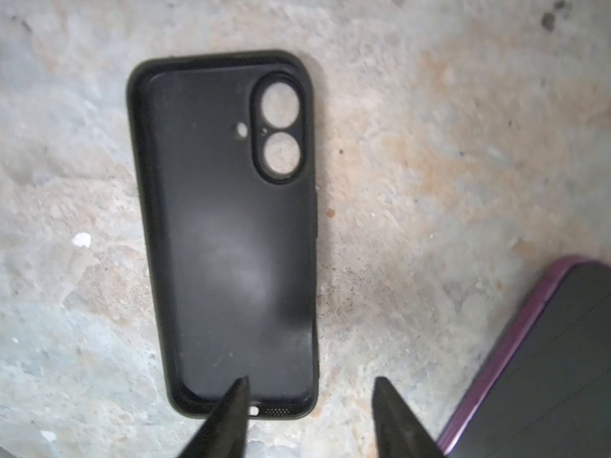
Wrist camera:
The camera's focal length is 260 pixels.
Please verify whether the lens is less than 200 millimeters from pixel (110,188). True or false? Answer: true
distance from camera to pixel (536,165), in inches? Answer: roughly 4.4 inches
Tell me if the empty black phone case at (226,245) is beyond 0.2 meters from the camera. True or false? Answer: false
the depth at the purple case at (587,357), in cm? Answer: roughly 11.1 centimeters
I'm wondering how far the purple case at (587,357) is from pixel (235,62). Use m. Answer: roughly 0.194 meters
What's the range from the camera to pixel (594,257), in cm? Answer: roughly 11.5 centimeters
